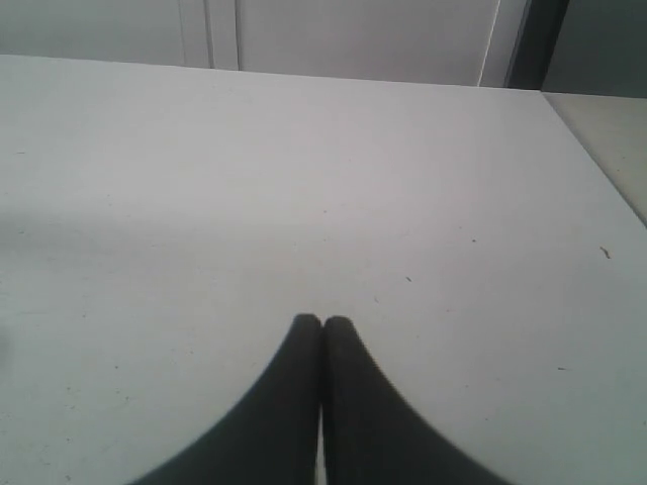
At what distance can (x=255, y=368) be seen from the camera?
0.997ft

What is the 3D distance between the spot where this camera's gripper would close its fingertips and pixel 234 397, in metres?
0.189

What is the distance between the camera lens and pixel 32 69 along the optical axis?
68.7 cm

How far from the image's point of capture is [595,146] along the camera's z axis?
54.9cm

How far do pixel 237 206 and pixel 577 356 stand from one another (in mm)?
283

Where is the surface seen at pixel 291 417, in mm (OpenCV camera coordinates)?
(-5, 29, 74)

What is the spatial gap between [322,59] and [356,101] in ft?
0.904

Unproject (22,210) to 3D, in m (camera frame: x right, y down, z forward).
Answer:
(-0.253, -0.008, 0.425)

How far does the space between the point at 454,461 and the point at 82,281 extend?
35.0 cm

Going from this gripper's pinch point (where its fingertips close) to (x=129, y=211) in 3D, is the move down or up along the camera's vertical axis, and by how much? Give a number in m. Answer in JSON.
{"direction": "up", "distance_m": 0.039}

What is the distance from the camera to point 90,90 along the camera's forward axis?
0.634m

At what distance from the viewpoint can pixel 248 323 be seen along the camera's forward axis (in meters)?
0.332

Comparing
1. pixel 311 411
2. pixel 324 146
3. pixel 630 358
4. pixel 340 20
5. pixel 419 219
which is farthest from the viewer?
pixel 340 20

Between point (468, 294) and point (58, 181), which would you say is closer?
point (468, 294)

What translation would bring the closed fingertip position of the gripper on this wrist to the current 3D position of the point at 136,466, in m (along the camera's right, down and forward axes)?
(-0.094, 0.094, 0.136)

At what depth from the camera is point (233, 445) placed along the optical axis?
0.066 m

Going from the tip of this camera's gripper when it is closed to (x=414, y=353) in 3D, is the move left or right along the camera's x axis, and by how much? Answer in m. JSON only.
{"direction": "right", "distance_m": 0.059}

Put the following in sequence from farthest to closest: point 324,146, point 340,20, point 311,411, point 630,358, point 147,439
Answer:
point 340,20
point 324,146
point 630,358
point 147,439
point 311,411

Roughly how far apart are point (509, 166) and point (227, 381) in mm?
356

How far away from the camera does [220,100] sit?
61.9 cm

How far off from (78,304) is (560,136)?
0.509 m

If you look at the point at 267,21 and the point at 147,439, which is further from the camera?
the point at 267,21

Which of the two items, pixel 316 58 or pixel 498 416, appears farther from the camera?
pixel 316 58

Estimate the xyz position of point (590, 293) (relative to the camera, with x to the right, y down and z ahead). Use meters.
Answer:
(0.194, 0.053, 0.363)

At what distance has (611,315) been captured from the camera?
0.346m

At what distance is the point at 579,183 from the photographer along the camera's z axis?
48.4 centimetres
